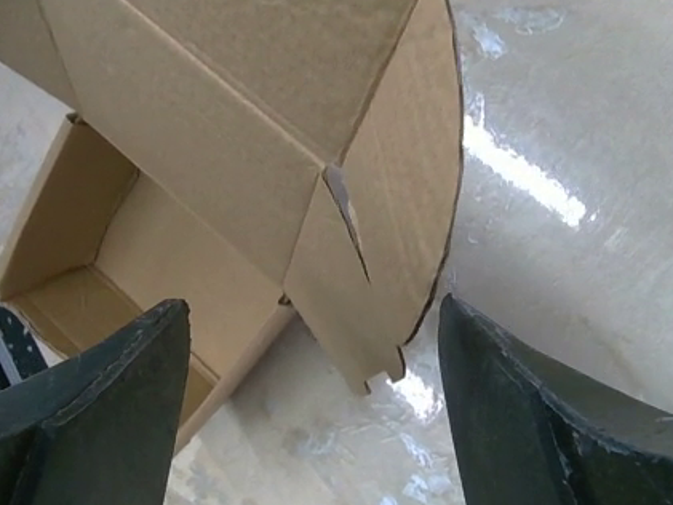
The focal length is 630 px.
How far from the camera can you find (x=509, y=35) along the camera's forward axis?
287 millimetres

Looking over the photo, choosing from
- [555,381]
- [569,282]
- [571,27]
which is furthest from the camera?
[571,27]

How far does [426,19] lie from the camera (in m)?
0.09

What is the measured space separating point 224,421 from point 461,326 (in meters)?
0.23

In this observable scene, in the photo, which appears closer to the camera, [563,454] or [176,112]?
[563,454]

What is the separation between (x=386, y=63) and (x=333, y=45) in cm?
1.1

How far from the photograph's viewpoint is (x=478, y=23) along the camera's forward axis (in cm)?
29.6

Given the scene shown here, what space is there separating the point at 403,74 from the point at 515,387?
0.161 ft

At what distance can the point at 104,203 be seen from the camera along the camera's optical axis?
30.9 cm

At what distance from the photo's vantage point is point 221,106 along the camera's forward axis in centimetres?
14.0

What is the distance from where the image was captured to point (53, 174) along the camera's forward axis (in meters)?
0.27

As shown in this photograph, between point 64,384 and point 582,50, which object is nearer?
point 64,384

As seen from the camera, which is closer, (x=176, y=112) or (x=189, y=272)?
(x=176, y=112)

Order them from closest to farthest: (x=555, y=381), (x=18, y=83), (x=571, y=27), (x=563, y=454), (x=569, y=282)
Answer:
(x=563, y=454) < (x=555, y=381) < (x=569, y=282) < (x=571, y=27) < (x=18, y=83)

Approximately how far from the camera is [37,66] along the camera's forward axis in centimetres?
20.7

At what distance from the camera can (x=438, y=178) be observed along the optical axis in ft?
0.33

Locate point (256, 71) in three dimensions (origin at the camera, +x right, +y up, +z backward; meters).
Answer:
(-0.016, 0.035, -0.121)

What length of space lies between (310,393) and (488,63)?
0.576 ft

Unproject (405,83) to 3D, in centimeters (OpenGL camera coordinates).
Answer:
(1.0, 2.6, -9.6)

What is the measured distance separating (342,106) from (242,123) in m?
0.04

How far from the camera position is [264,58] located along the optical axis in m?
0.12

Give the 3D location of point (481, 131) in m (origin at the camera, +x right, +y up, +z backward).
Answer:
(0.065, 0.055, -0.284)

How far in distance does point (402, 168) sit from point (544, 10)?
0.22m
